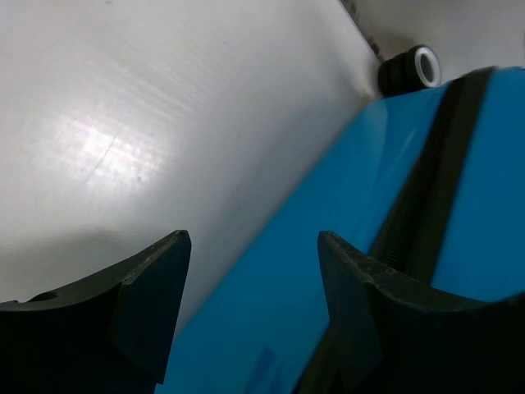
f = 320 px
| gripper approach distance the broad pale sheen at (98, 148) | 4.3 centimetres |
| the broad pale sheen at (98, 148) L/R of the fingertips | left |
